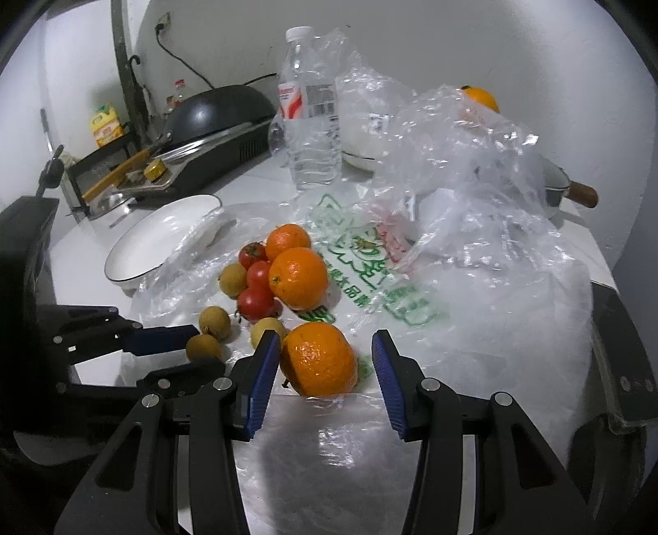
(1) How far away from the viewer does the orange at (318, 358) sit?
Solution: 0.107 m
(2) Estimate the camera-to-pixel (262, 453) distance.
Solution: 0.112 m
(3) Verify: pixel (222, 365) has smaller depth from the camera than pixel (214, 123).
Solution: Yes
